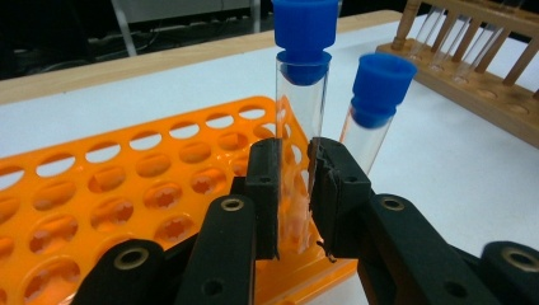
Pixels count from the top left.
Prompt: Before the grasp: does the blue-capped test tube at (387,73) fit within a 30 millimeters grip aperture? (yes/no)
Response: yes

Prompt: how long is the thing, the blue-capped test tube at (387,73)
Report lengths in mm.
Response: approx. 31 millimeters

